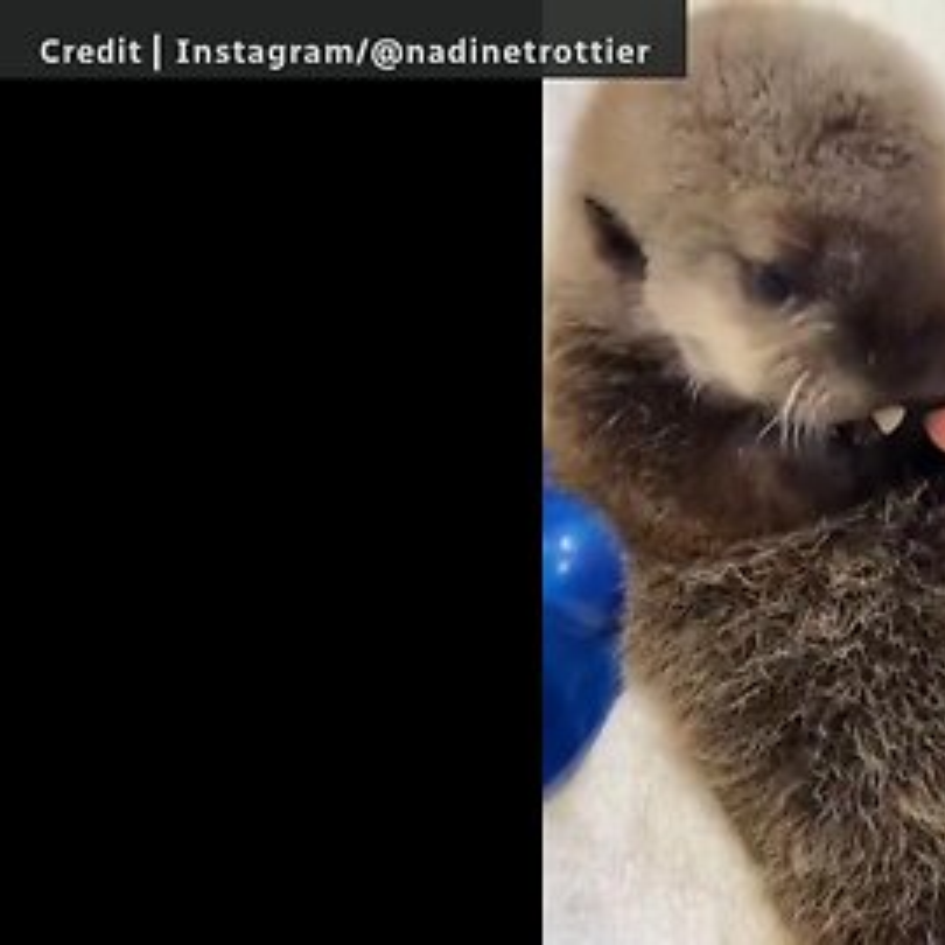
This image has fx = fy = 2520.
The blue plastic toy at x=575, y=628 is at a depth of 0.748 meters.
